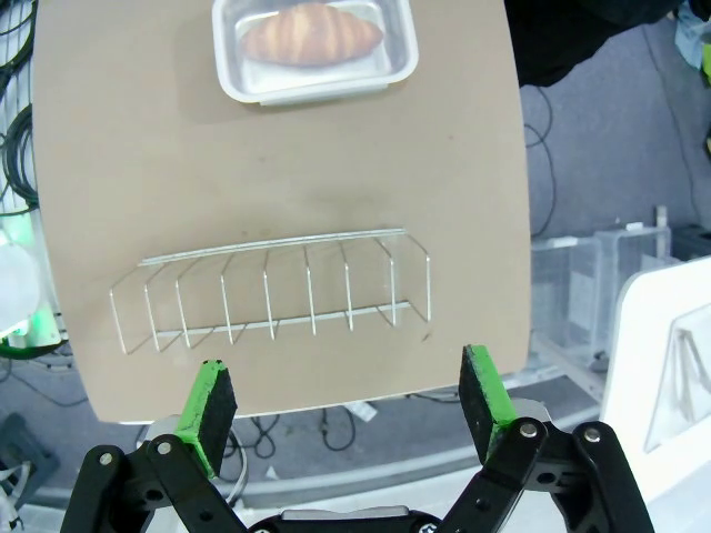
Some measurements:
As for the surface at (558, 181) and the golden bread roll near (312, 33), the farther away is the surface at (558, 181).
Between the surface at (516, 268) and the surface at (376, 503), the more distant from the lens is the surface at (376, 503).
As for the surface at (672, 355) and the surface at (337, 202), the farther away is the surface at (672, 355).
